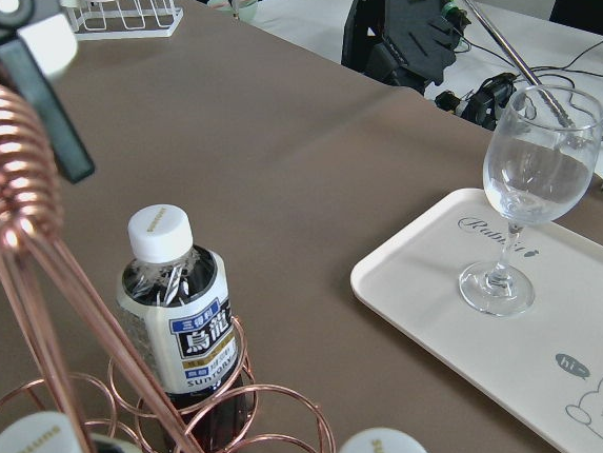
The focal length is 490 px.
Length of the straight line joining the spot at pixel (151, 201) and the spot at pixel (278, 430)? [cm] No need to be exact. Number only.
34
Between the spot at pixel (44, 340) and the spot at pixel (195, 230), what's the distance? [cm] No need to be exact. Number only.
46
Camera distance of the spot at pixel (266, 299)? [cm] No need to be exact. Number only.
48
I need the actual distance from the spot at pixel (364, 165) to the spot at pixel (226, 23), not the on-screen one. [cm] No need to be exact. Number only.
59
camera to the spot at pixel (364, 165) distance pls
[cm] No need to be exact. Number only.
64
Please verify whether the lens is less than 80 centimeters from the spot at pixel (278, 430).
Yes
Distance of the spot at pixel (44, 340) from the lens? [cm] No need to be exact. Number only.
11
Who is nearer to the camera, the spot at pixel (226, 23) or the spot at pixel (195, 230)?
spot at pixel (195, 230)
